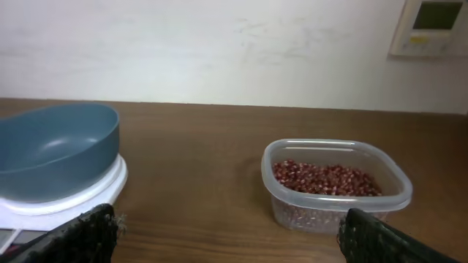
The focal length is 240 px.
The gripper tips — how far from the tub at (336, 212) in cm? A rough figure will do. Format: JSON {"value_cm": 19}
How much left-right adjustment before the fingers are lined up with the scale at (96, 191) in cm? A rough figure will do. Format: JSON Positive means right. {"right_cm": -17}
Teleop check — nudging the hand 43 cm forward, would it still be short of the beans? Format: JSON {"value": false}
find the forward offset of the bowl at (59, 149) from the fingertips along the tool axis
In cm, please. A rough figure will do. Format: JSON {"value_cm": 24}
Which direction and how far sideways to align the fingertips with the bowl in cm? A rough figure will do. Format: JSON Positive means right. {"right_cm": -27}
Does the beans lie on the left-hand or right-hand side of the gripper? Format: JSON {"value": "right"}
